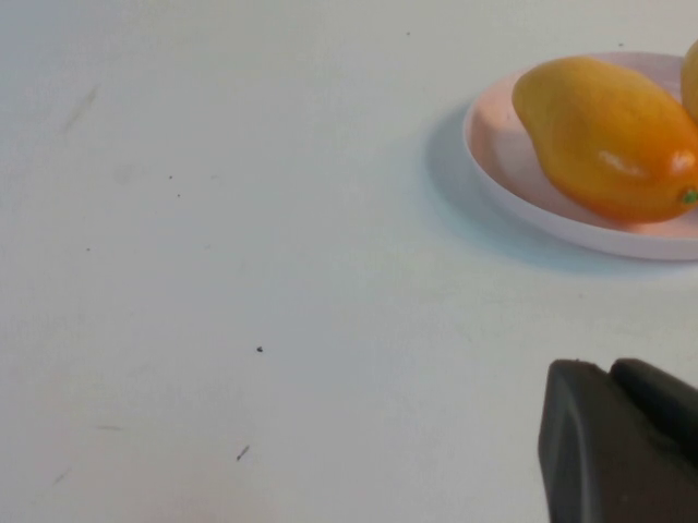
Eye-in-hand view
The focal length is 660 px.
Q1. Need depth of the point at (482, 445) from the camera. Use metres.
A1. about 0.250 metres

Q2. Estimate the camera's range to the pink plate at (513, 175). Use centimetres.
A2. about 37.5 centimetres

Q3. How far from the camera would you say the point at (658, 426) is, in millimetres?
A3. about 87 millimetres

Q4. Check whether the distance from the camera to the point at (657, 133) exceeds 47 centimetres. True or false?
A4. false

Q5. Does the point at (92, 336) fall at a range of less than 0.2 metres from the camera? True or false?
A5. false

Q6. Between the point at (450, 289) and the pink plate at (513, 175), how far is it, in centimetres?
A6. about 9.8 centimetres

